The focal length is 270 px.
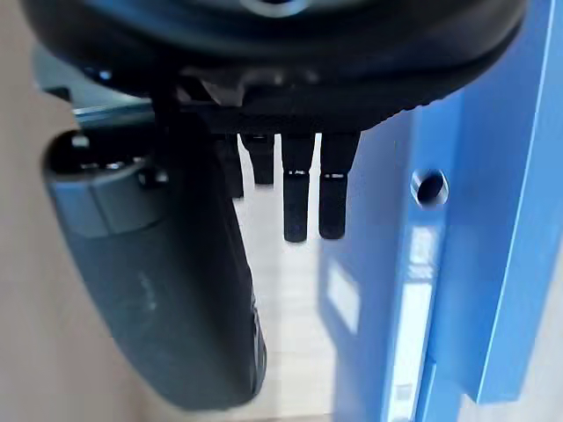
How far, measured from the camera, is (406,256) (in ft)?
0.582

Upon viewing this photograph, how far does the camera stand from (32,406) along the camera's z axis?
0.268 metres

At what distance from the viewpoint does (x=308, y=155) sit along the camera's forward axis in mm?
118

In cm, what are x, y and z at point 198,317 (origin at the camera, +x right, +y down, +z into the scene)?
(-2.1, 2.5, 6.2)

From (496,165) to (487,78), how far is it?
0.047m

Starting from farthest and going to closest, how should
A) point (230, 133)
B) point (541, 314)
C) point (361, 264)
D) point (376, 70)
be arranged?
1. point (361, 264)
2. point (541, 314)
3. point (230, 133)
4. point (376, 70)

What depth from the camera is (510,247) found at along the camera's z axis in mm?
141

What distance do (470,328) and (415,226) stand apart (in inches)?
2.85

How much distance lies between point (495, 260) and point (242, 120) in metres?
0.160

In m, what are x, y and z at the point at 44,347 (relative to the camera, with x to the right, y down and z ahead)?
(-0.266, 0.148, 0.284)

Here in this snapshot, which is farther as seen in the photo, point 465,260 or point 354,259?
point 354,259

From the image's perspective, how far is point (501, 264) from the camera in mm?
145

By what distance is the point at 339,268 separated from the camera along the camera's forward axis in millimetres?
257

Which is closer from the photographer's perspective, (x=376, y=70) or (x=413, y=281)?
(x=376, y=70)

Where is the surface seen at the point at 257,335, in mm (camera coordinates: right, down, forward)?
(-10, 41, 89)

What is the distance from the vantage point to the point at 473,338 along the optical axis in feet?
0.543

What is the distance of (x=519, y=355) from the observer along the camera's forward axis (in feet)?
0.505

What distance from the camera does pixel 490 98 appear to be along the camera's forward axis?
5.55 inches

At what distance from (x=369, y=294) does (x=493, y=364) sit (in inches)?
3.26

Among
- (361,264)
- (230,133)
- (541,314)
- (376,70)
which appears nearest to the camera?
(376,70)

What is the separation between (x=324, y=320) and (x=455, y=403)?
0.475 ft

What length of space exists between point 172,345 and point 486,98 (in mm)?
183

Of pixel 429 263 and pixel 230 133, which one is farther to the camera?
pixel 429 263
